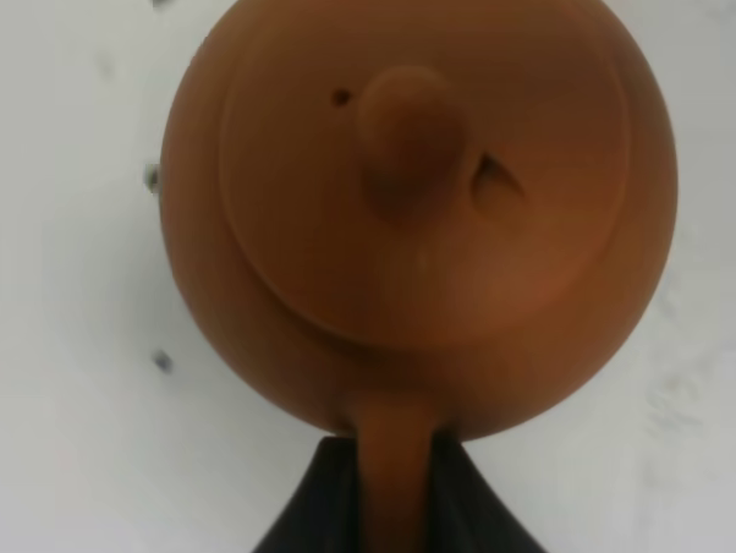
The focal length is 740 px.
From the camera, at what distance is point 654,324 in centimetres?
24.2

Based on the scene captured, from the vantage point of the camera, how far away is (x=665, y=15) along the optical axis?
0.236 meters

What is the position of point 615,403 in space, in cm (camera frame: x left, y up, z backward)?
(-8.3, -4.2, -25.0)

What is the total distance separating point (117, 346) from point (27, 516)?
0.352 ft

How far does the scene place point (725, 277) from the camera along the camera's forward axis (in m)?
0.232

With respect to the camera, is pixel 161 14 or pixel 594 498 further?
pixel 161 14

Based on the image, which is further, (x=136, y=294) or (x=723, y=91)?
(x=136, y=294)

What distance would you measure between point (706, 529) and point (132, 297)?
257 mm

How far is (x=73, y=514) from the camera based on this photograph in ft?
1.213

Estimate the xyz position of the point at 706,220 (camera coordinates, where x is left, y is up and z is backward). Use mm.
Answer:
(-105, 17, -233)

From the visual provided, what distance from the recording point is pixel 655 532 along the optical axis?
0.809ft

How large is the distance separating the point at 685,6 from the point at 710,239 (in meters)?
0.073

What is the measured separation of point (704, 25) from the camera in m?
0.231

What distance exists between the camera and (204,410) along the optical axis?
0.332 meters

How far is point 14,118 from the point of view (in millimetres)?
389

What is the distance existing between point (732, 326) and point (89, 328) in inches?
11.15

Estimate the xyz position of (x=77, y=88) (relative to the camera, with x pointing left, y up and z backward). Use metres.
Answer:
(0.143, 0.092, -0.370)

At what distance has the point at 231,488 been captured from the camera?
324mm

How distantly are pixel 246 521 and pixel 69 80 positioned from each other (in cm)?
23.0

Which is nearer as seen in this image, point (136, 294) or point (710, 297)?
point (710, 297)

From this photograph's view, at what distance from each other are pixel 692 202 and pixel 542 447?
0.096 metres
